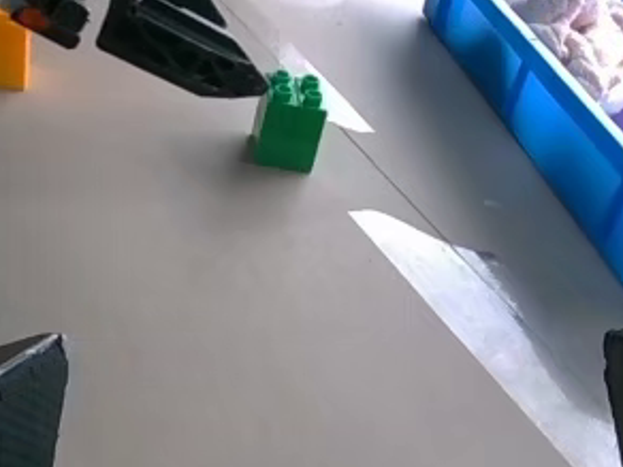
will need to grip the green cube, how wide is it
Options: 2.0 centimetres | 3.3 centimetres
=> 3.3 centimetres
